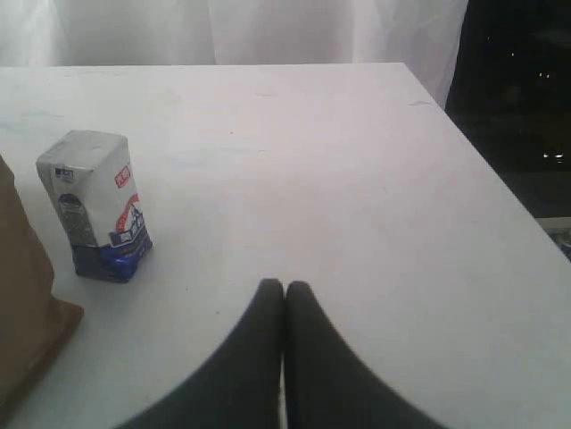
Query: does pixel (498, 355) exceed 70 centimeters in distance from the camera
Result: no
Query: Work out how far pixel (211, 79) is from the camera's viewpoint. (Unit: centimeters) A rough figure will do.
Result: 67 centimeters
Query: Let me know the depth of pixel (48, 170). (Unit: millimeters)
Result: 284 millimeters
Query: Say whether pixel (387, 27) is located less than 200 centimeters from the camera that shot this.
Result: yes
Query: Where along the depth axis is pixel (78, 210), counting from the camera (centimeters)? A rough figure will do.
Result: 30 centimeters
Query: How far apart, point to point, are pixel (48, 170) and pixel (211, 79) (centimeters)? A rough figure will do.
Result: 43 centimeters
